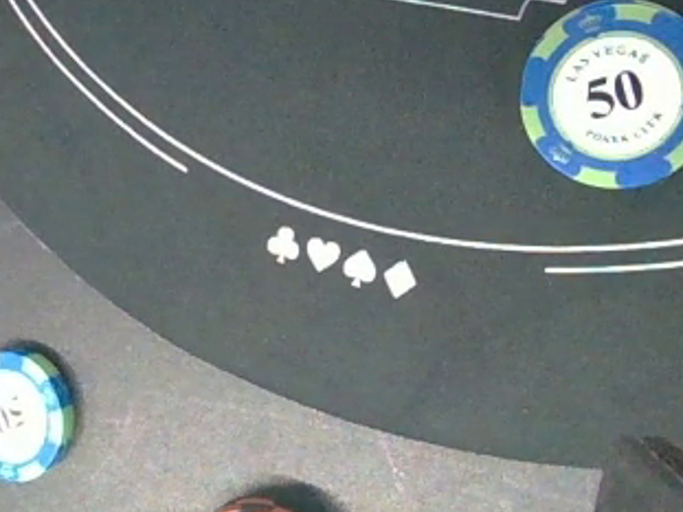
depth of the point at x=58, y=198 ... 25.3 cm
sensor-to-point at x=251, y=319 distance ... 23.6 cm
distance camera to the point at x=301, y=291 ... 23.1 cm
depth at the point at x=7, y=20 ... 25.4 cm
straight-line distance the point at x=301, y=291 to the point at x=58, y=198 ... 8.2 cm
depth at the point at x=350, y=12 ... 22.0 cm
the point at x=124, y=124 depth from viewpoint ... 24.4 cm
